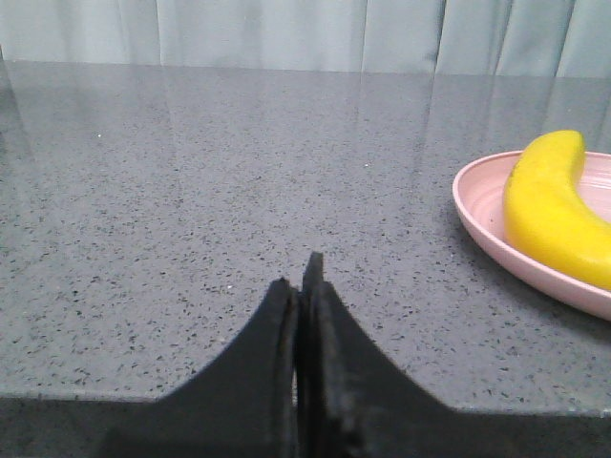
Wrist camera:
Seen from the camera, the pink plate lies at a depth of 32.5 centimeters.
